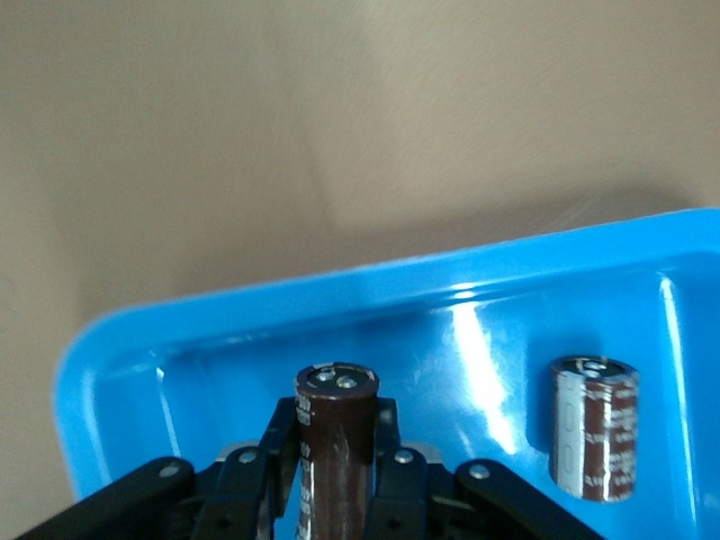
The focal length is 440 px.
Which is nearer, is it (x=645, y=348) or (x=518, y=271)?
(x=518, y=271)

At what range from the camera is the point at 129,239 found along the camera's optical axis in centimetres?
17.5

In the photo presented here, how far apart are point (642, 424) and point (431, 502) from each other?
125mm

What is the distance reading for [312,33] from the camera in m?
0.16

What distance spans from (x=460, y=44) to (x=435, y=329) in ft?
0.36

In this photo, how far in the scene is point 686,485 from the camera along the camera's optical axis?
18.4 centimetres

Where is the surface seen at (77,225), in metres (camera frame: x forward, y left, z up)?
(0.174, 0.116, 0.020)

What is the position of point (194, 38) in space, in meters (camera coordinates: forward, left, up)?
(0.164, 0.064, 0.090)

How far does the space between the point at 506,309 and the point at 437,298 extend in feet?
0.15

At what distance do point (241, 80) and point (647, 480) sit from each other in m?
0.23

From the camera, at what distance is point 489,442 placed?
0.18 meters

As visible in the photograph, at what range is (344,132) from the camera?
0.17m

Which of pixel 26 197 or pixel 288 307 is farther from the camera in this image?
pixel 26 197

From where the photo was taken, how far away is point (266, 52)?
0.17m

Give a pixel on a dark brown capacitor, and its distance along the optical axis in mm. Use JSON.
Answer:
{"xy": [335, 450], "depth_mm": 141}

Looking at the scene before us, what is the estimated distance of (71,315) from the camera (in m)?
0.18

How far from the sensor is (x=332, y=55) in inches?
6.48

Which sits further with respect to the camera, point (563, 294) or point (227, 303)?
point (563, 294)
